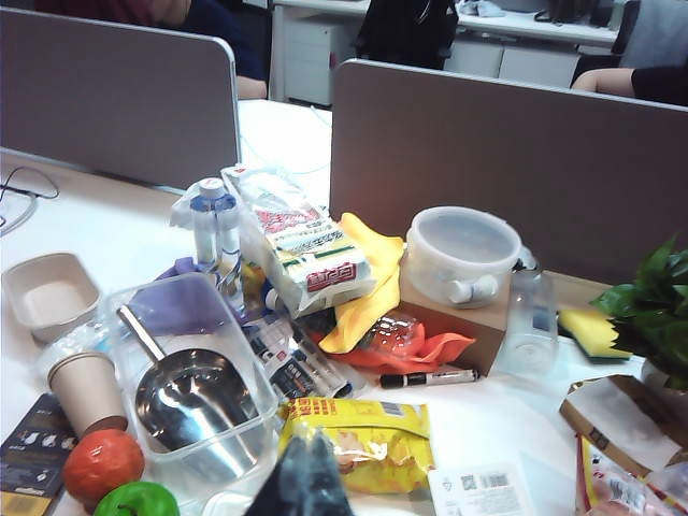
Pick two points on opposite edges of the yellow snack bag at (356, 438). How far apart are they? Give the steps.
True size ≈ 9.8 cm
Opposite edges: (353, 489), (359, 400)
Size in pixels = √((359 - 353)² + (489 - 400)²) = 89 px
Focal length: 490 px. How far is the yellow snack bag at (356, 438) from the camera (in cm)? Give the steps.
Distance from the camera = focal length × true size / size in pixels = 490 × 9.8 / 89 = 54.0 cm
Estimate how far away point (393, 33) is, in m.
3.289
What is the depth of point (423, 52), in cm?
331.3
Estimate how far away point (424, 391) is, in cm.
68.0
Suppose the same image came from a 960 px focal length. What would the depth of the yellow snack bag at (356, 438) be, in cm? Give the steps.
Distance from the camera = focal length × true size / size in pixels = 960 × 9.8 / 89 = 105.7 cm
